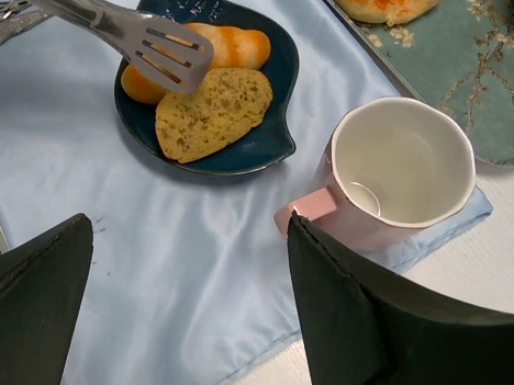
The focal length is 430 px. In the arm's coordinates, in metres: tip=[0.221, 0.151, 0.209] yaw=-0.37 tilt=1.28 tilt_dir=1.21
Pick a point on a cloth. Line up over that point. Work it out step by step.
Cloth: at (189, 303)
Spot straight below the gripper: (201, 295)
Gap right in the picture ≈ -0.009 m
Gap up in the picture ≈ -0.005 m
Picture right, in the arm's axes = (cos(yaw), sin(yaw)) = (cos(-0.37), sin(-0.37)) = (0.932, -0.362)
Picture up, in the arm's axes = (-sin(yaw), cos(yaw)) = (0.362, 0.932)
Move = gap right × picture right + gap up × picture up = -0.009 × (0.932, -0.362) + (-0.005) × (0.362, 0.932) = (-0.010, -0.001) m
Target = tip + move = (0.221, 0.151) + (-0.010, -0.001) = (0.211, 0.150) m
Length of the move = √((-0.010)² + (-0.001)²) = 0.010 m
Lined up before moving (within 0.02 m)? 0.010 < 0.02, so yes
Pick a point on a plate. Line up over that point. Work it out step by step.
Plate: at (267, 144)
Spot straight below the gripper: (201, 295)
Gap right in the picture ≈ 0.052 m
Gap up in the picture ≈ 0.117 m
Picture right, in the arm's axes = (cos(yaw), sin(yaw)) = (cos(-0.37), sin(-0.37)) = (0.932, -0.362)
Picture up, in the arm's axes = (-sin(yaw), cos(yaw)) = (0.362, 0.932)
Move = gap right × picture right + gap up × picture up = 0.052 × (0.932, -0.362) + 0.117 × (0.362, 0.932) = (0.091, 0.090) m
Target = tip + move = (0.221, 0.151) + (0.091, 0.090) = (0.312, 0.241) m
Length of the move = √(0.091² + 0.090²) = 0.128 m
Lined up before moving (within 0.02 m)? 0.128 ≥ 0.02, so no
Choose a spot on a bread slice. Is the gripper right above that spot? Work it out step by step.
Bread slice: at (199, 122)
Spot straight below the gripper: (201, 295)
Gap right in the picture ≈ -0.003 m
Gap up in the picture ≈ 0.126 m
Picture right, in the arm's axes = (cos(yaw), sin(yaw)) = (cos(-0.37), sin(-0.37)) = (0.932, -0.362)
Picture up, in the arm's axes = (-sin(yaw), cos(yaw)) = (0.362, 0.932)
Move = gap right × picture right + gap up × picture up = -0.003 × (0.932, -0.362) + 0.126 × (0.362, 0.932) = (0.043, 0.119) m
Target = tip + move = (0.221, 0.151) + (0.043, 0.119) = (0.264, 0.270) m
Length of the move = √(0.043² + 0.119²) = 0.127 m
Lined up (within 0.02 m)? 0.127 ≥ 0.02, so no
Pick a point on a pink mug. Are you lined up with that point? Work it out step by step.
Pink mug: at (397, 170)
Spot straight below the gripper: (201, 295)
Gap right in the picture ≈ 0.137 m
Gap up in the picture ≈ 0.080 m
Picture right, in the arm's axes = (cos(yaw), sin(yaw)) = (cos(-0.37), sin(-0.37)) = (0.932, -0.362)
Picture up, in the arm's axes = (-sin(yaw), cos(yaw)) = (0.362, 0.932)
Move = gap right × picture right + gap up × picture up = 0.137 × (0.932, -0.362) + 0.080 × (0.362, 0.932) = (0.157, 0.025) m
Target = tip + move = (0.221, 0.151) + (0.157, 0.025) = (0.378, 0.176) m
Length of the move = √(0.157² + 0.025²) = 0.159 m
Lined up (within 0.02 m)? 0.159 ≥ 0.02, so no
